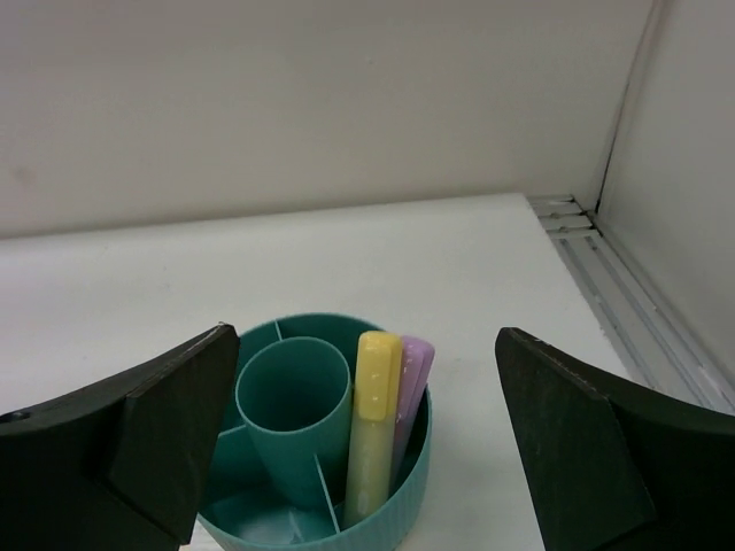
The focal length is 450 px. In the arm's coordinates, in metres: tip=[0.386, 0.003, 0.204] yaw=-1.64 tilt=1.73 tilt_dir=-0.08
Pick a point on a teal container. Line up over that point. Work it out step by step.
Teal container: pixel (404, 497)
Where the gripper would land: (383, 509)
Offset right in the image ≈ 0.011 m
Offset up in the image ≈ -0.001 m
Image right, in the arm's axes = (cos(yaw), sin(yaw)) = (cos(-1.64), sin(-1.64)) = (-0.069, -0.998)
Image up, in the arm's axes = (-sin(yaw), cos(yaw)) = (0.998, -0.069)
Move = offset right × image right + offset up × image up = 0.011 × (-0.069, -0.998) + (-0.001) × (0.998, -0.069) = (-0.002, -0.011) m
New position = tip + move = (0.386, 0.003) + (-0.002, -0.011) = (0.384, -0.008) m
Distance to move = √((-0.002)² + (-0.011)²) = 0.011 m
Lined up before the move (within 0.02 m)? 0.011 < 0.02, so yes
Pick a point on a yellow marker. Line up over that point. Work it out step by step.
Yellow marker: pixel (372, 427)
Where the gripper would land: (383, 509)
Offset right in the image ≈ -0.003 m
Offset up in the image ≈ 0.026 m
Image right, in the arm's axes = (cos(yaw), sin(yaw)) = (cos(-1.64), sin(-1.64)) = (-0.069, -0.998)
Image up, in the arm's axes = (-sin(yaw), cos(yaw)) = (0.998, -0.069)
Move = offset right × image right + offset up × image up = -0.003 × (-0.069, -0.998) + 0.026 × (0.998, -0.069) = (0.026, 0.001) m
New position = tip + move = (0.386, 0.003) + (0.026, 0.001) = (0.412, 0.004) m
Distance to move = √(0.026² + 0.001²) = 0.026 m
Lined up before the move (within 0.02 m)? 0.026 ≥ 0.02, so no
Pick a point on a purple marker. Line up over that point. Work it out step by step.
Purple marker: pixel (411, 374)
Where the gripper would land: (383, 509)
Offset right in the image ≈ 0.018 m
Offset up in the image ≈ 0.051 m
Image right, in the arm's axes = (cos(yaw), sin(yaw)) = (cos(-1.64), sin(-1.64)) = (-0.069, -0.998)
Image up, in the arm's axes = (-sin(yaw), cos(yaw)) = (0.998, -0.069)
Move = offset right × image right + offset up × image up = 0.018 × (-0.069, -0.998) + 0.051 × (0.998, -0.069) = (0.050, -0.021) m
New position = tip + move = (0.386, 0.003) + (0.050, -0.021) = (0.436, -0.018) m
Distance to move = √(0.050² + (-0.021)²) = 0.054 m
Lined up before the move (within 0.02 m)? 0.054 ≥ 0.02, so no
